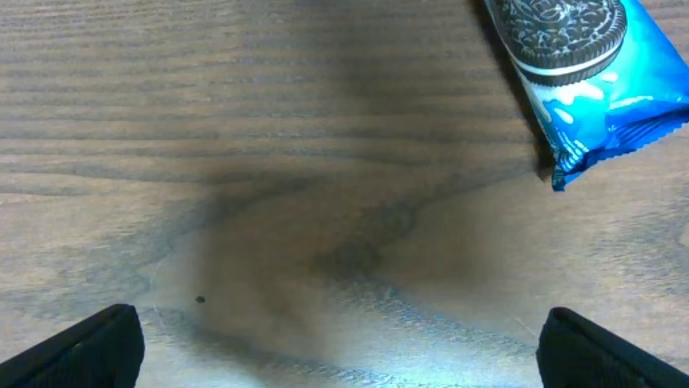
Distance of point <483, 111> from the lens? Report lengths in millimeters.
165mm
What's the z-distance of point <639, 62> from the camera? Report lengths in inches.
4.9in
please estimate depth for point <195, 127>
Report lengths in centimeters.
16.8cm
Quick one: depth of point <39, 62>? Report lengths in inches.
6.8in
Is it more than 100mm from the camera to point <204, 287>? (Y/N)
Y
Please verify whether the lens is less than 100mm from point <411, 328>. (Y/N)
N
